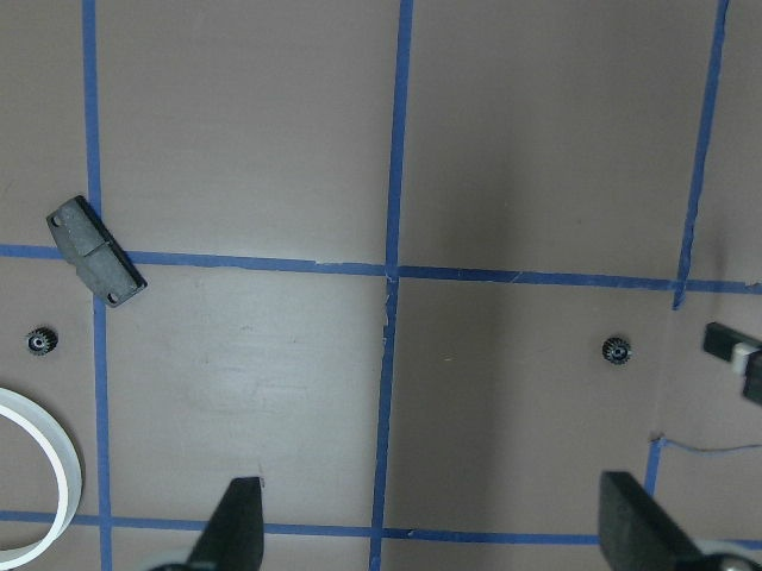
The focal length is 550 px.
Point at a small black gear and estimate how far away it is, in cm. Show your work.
Location: (41, 339)
Edge pixels: (26, 341), (57, 341)
Span in the image = 57 - 26 = 31 px
Actual span ≈ 2.4 cm
Depth = focal length · actual span / span in the image = 550 · 2.4 / 31 = 42.6 cm
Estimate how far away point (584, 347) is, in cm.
46.9
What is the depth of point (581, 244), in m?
0.454
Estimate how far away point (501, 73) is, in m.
0.430
